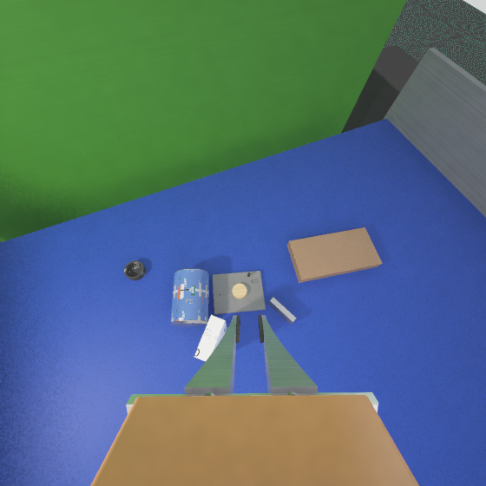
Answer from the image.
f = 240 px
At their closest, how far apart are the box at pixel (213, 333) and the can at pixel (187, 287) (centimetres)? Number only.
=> 1.3
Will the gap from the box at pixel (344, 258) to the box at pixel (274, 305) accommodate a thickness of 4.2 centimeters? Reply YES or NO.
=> YES
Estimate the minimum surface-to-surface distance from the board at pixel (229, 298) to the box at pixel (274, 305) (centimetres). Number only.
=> 0.7
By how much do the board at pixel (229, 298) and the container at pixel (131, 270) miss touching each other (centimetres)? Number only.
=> 15.6
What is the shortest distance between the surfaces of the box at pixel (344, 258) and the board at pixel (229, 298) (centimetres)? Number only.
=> 8.4
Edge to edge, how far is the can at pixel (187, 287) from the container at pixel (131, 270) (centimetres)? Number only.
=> 8.0
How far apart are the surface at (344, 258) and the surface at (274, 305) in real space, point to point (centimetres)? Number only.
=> 20.7
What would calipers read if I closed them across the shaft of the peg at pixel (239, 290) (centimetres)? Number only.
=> 3.3
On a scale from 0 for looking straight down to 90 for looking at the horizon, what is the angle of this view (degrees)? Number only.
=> 25
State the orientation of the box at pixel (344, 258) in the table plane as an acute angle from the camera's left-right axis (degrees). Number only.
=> 12
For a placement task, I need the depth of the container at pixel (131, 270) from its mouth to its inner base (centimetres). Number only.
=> 1.6
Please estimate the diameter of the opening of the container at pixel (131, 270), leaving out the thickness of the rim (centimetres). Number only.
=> 3.5
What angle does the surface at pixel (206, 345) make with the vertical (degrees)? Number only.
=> 90
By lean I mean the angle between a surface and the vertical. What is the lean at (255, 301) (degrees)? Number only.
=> 90
